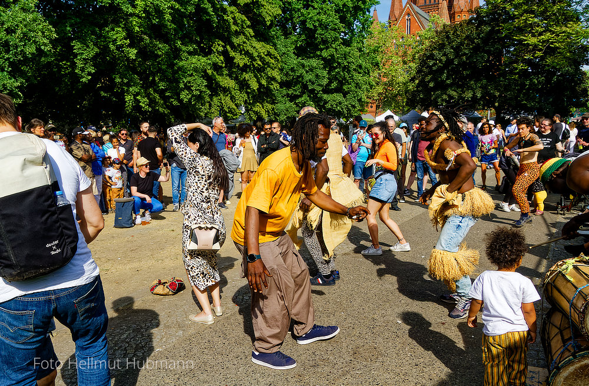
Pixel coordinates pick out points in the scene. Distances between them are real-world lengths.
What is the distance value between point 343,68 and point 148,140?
77.4 ft

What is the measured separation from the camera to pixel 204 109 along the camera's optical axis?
2275 cm

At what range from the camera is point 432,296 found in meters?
4.65

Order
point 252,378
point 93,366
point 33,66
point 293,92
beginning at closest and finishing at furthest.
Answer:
point 93,366 → point 252,378 → point 33,66 → point 293,92

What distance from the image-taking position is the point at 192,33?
21.8 m

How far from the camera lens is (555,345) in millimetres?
2383

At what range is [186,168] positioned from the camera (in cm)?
393

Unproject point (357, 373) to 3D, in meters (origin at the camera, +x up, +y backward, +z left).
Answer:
(-1.43, -3.19, -0.50)

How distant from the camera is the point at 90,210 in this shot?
7.83 feet

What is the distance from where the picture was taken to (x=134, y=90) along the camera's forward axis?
63.3 ft

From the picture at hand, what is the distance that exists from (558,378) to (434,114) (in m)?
2.98

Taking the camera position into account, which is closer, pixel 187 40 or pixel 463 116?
pixel 463 116

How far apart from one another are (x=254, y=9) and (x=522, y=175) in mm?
21779

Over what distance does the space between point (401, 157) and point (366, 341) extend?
7459 mm

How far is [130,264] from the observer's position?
596 centimetres

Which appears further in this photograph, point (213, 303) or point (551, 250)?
point (551, 250)

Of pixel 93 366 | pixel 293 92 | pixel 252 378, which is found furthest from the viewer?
pixel 293 92

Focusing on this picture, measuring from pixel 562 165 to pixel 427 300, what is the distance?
2132mm

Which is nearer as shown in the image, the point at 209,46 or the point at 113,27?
the point at 113,27

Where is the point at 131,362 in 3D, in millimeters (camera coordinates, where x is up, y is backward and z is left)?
(-1409, -3352, 1363)

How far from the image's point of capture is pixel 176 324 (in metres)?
4.02

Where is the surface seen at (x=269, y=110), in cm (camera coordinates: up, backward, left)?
(577, -2814, 175)

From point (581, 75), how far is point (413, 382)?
37.3 m
